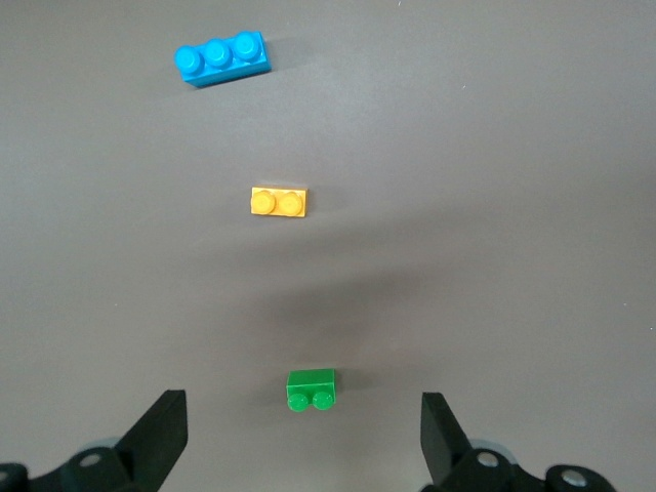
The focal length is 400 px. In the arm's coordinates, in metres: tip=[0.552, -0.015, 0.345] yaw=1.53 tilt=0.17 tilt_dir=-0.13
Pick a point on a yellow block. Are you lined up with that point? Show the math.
Yellow block: at (285, 202)
Going straight down, the gripper lands at: (327, 228)
Offset right in the image ≈ -0.047 m
Offset up in the image ≈ 0.040 m
Image right, in the arm's axes = (cos(yaw), sin(yaw)) = (cos(1.53), sin(1.53)) = (0.041, 0.999)
Image up, in the arm's axes = (-sin(yaw), cos(yaw)) = (-0.999, 0.041)
Move = offset right * image right + offset up * image up = -0.047 * (0.041, 0.999) + 0.040 * (-0.999, 0.041) = (-0.042, -0.045) m
Goal = tip + move = (0.552, -0.015) + (-0.042, -0.045) = (0.510, -0.060) m
Distance to move = sqrt((-0.042)^2 + (-0.045)^2) = 0.062 m
Lined up (within 0.02 m)? 0.062 >= 0.02, so no
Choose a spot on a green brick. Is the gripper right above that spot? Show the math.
Green brick: at (309, 386)
Going straight down, the gripper lands at: (327, 228)
Offset right in the image ≈ -0.027 m
Offset up in the image ≈ -0.200 m
Image right, in the arm's axes = (cos(yaw), sin(yaw)) = (cos(1.53), sin(1.53)) = (0.041, 0.999)
Image up, in the arm's axes = (-sin(yaw), cos(yaw)) = (-0.999, 0.041)
Move = offset right * image right + offset up * image up = -0.027 * (0.041, 0.999) + (-0.200) * (-0.999, 0.041) = (0.199, -0.035) m
Goal = tip + move = (0.552, -0.015) + (0.199, -0.035) = (0.751, -0.050) m
Distance to move = sqrt(0.199^2 + (-0.035)^2) = 0.202 m
Lined up (within 0.02 m)? 0.202 >= 0.02, so no
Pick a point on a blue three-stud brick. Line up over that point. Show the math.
Blue three-stud brick: at (219, 60)
Going straight down, the gripper lands at: (327, 228)
Offset right in the image ≈ -0.108 m
Offset up in the image ≈ 0.191 m
Image right, in the arm's axes = (cos(yaw), sin(yaw)) = (cos(1.53), sin(1.53)) = (0.041, 0.999)
Image up, in the arm's axes = (-sin(yaw), cos(yaw)) = (-0.999, 0.041)
Move = offset right * image right + offset up * image up = -0.108 * (0.041, 0.999) + 0.191 * (-0.999, 0.041) = (-0.195, -0.100) m
Goal = tip + move = (0.552, -0.015) + (-0.195, -0.100) = (0.357, -0.115) m
Distance to move = sqrt((-0.195)^2 + (-0.100)^2) = 0.219 m
Lined up already (within 0.02 m)? 0.219 >= 0.02, so no
